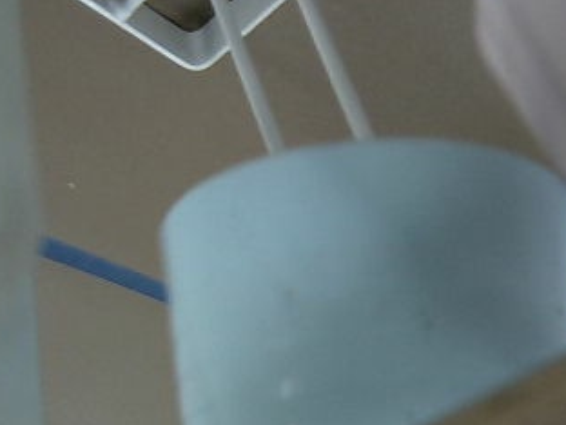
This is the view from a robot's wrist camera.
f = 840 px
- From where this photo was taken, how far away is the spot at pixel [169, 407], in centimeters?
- 41.1 cm
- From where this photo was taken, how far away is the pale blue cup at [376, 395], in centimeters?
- 9.4 cm
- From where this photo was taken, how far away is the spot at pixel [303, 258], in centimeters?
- 9.8 cm
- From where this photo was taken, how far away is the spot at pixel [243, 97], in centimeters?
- 26.0 cm
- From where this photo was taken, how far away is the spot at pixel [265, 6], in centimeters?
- 22.2 cm
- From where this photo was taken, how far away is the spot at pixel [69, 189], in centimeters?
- 27.8 cm
